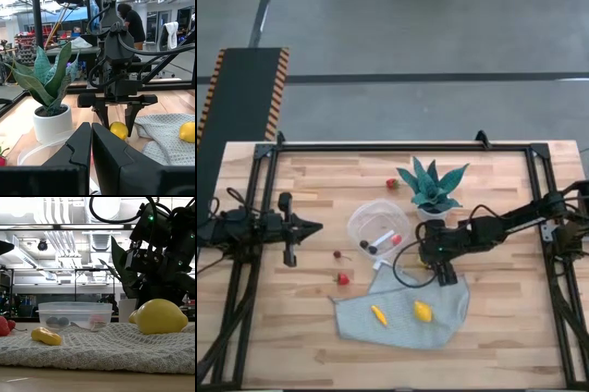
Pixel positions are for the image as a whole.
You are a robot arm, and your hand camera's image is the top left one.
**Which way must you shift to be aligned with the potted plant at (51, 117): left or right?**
Left!

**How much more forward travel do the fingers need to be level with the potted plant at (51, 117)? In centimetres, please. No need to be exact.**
Approx. 26 centimetres.

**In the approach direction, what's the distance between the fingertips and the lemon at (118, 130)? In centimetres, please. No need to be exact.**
I'd say 23 centimetres.

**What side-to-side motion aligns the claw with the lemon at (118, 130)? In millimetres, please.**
Looks like 81 millimetres right.

